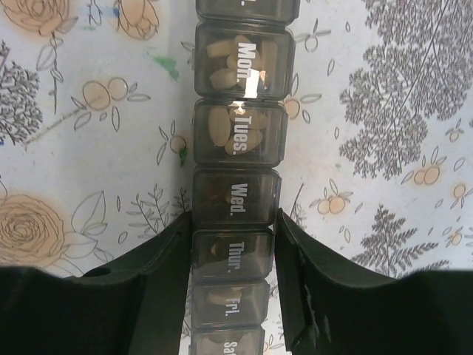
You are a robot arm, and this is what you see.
how big is the pill organizer at (224, 305) lengthwise
Say it as you would aloud.

four centimetres

